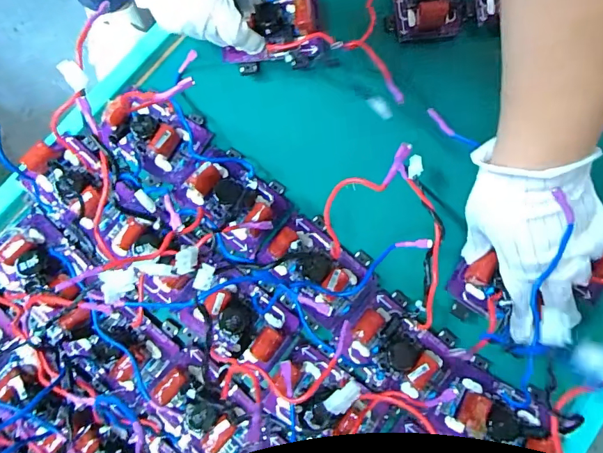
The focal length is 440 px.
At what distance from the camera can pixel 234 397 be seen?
364mm

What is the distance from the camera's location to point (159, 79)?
0.443 m

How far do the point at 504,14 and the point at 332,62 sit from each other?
0.230 metres

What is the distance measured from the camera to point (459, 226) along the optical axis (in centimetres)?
40.3

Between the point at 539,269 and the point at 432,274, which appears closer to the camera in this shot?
the point at 539,269

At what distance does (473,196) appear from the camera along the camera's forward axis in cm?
33.5

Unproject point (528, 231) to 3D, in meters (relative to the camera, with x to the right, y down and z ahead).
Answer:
(0.159, 0.004, 0.306)

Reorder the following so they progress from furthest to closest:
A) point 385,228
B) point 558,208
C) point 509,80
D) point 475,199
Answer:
point 385,228, point 475,199, point 558,208, point 509,80

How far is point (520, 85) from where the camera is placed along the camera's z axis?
0.813ft

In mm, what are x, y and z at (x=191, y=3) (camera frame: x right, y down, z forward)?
(-95, -193, 378)

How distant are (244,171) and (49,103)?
1.550 ft

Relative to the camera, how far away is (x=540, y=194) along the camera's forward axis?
0.290m

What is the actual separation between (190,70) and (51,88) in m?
0.398

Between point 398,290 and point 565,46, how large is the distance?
0.239 meters

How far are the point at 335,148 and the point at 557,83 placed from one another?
0.236m

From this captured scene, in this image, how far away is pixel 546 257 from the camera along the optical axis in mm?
309

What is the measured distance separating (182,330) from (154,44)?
0.287 m

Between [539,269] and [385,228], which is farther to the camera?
[385,228]

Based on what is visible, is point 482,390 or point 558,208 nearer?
point 558,208

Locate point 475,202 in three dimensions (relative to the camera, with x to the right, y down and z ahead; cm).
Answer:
(13.3, -1.8, 33.4)

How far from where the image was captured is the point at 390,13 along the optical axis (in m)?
0.455

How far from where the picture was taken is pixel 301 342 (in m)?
0.387

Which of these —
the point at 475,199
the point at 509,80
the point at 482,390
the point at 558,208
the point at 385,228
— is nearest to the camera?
the point at 509,80
